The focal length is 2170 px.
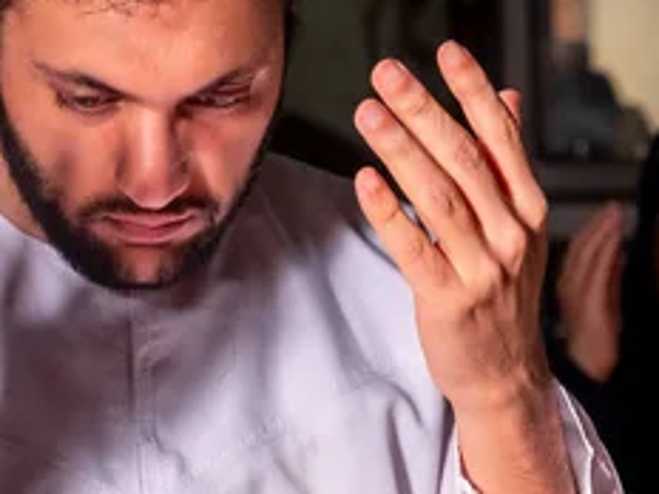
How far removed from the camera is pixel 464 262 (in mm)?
1078

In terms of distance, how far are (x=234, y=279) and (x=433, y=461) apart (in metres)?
0.17

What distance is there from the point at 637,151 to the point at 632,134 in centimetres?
3

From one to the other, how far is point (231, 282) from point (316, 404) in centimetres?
10

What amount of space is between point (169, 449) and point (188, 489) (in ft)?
0.09

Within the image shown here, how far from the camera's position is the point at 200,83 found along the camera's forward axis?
3.77 feet

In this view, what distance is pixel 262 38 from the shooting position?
1181 millimetres

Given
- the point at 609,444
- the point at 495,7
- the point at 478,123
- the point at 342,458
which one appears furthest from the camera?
the point at 495,7

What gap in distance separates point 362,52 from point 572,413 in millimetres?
2322

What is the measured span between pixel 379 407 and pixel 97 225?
0.21 meters

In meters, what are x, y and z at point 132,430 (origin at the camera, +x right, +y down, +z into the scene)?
(-0.12, 0.11, 1.27)

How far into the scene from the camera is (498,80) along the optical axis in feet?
10.4

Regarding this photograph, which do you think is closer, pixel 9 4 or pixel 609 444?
pixel 9 4

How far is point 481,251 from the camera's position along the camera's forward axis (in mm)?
1080

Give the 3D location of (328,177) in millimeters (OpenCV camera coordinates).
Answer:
(-1, -45, 1411)

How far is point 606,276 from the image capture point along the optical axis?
2.20 m

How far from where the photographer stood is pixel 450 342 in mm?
1095

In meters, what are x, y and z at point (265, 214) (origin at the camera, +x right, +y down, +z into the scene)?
(-0.04, -0.02, 1.37)

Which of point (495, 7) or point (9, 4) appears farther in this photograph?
point (495, 7)

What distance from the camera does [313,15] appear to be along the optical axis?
3.46 meters

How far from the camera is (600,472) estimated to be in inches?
47.0

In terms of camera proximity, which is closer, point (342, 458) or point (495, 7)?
point (342, 458)

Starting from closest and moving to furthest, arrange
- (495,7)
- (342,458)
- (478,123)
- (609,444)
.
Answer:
(478,123) → (342,458) → (609,444) → (495,7)
